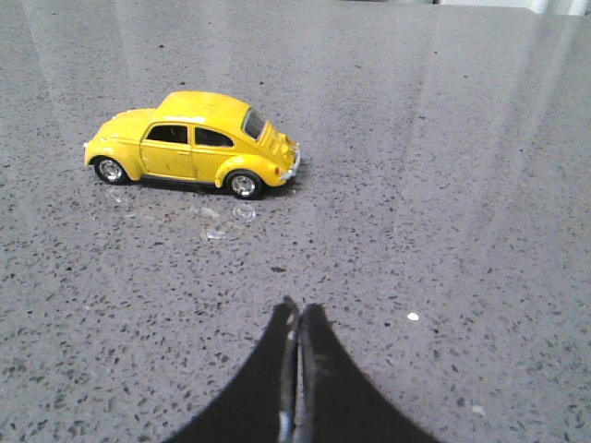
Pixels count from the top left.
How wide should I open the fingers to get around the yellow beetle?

The width across the yellow beetle works out to 4.7 cm.

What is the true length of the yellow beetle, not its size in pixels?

Measured along its longest side, the yellow beetle is about 10.5 cm.

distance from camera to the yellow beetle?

Relative to the camera, the yellow beetle sits at a depth of 22.0 cm.

